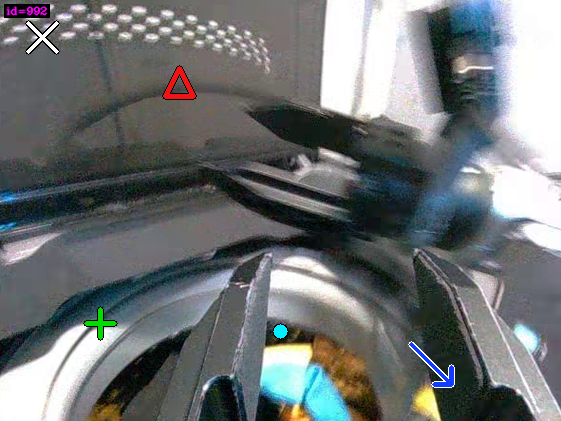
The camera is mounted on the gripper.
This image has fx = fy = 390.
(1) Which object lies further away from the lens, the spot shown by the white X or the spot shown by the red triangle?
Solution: The spot shown by the red triangle
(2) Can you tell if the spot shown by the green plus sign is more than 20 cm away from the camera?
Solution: Yes
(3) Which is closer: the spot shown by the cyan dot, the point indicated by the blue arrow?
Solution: The point indicated by the blue arrow
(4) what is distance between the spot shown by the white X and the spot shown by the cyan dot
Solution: 40.8 cm
